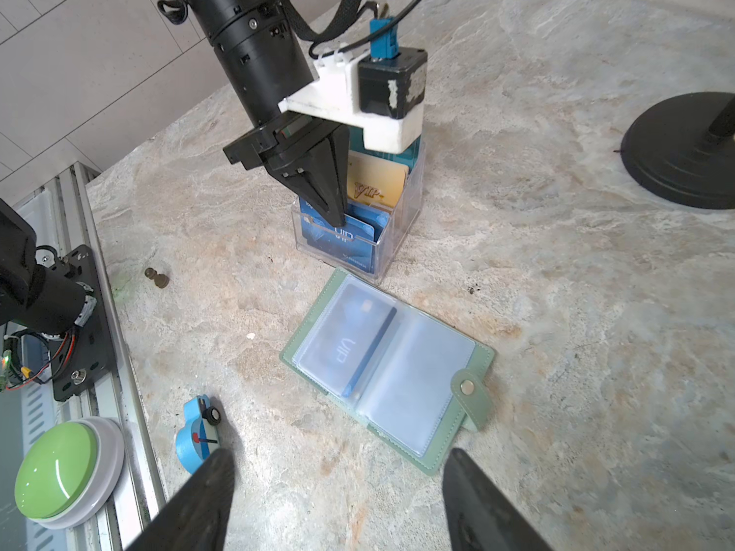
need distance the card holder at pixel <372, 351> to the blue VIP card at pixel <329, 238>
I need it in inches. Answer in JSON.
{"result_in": 4.3}
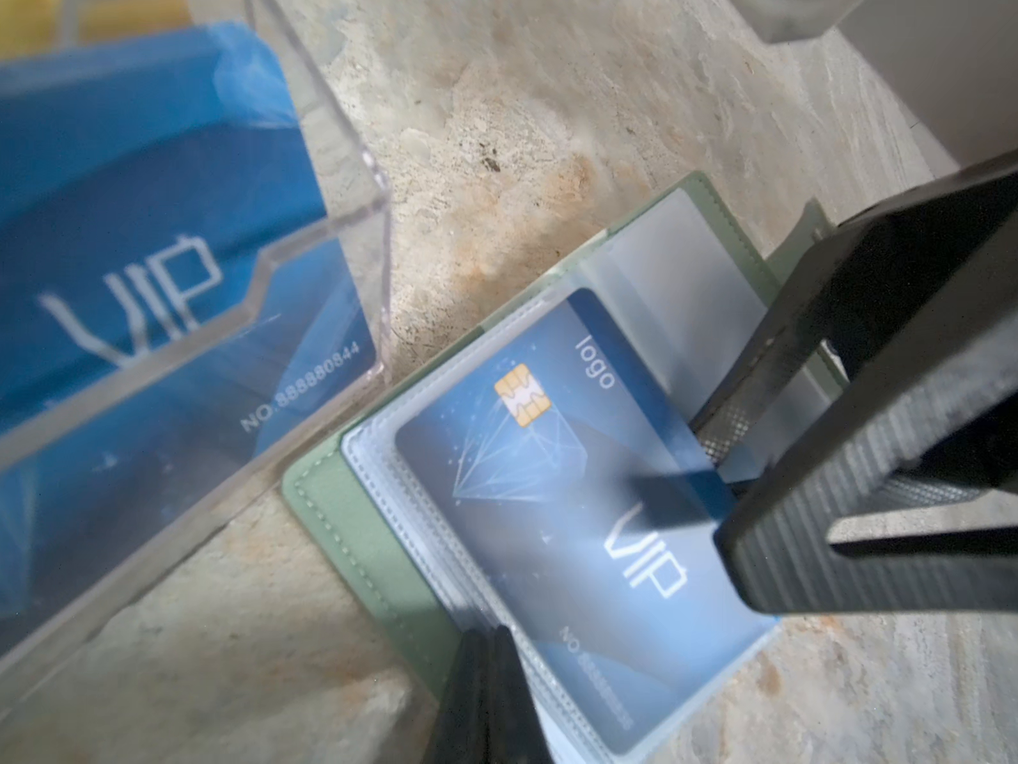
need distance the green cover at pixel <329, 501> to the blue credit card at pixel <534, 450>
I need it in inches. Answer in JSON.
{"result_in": 1.8}
